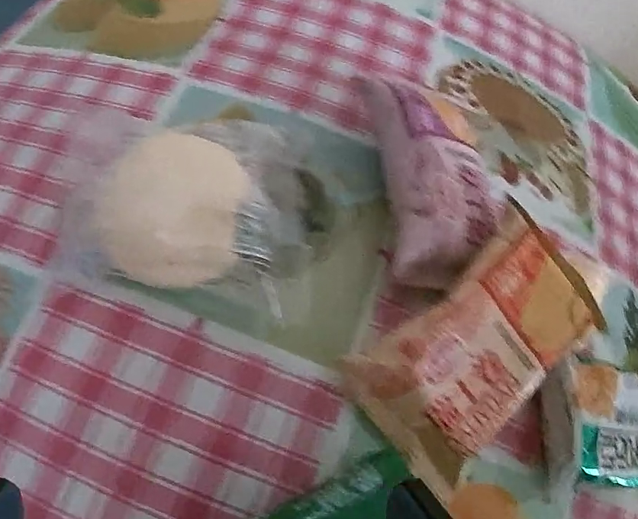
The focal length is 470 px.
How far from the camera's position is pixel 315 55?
25.0 centimetres

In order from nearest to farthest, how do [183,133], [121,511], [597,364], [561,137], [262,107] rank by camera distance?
[121,511], [183,133], [597,364], [262,107], [561,137]

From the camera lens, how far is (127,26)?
238mm

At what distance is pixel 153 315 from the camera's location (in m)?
0.164

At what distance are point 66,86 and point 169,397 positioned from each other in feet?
0.561

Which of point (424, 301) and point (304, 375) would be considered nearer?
point (304, 375)

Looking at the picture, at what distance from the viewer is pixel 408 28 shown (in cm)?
27.3

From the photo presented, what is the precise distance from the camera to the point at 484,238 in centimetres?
18.0

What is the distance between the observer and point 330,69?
0.809 feet

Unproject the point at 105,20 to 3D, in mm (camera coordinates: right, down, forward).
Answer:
(-116, -152, 239)

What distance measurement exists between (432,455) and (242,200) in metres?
0.105

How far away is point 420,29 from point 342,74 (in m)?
0.078

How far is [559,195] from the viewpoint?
0.802 feet

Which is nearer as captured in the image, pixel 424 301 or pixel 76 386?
pixel 76 386

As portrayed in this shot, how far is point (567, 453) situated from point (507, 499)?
3.1 centimetres

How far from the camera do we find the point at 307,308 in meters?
0.179

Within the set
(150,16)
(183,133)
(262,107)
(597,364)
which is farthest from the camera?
(150,16)

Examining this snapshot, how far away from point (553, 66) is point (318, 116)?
0.204 m

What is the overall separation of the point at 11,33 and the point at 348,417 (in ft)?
0.952

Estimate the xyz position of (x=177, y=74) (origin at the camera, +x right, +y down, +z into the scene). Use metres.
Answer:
(-0.067, -0.099, 0.223)

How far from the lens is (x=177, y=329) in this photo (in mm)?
163

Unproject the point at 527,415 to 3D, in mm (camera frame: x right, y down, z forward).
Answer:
(93, 60, 181)
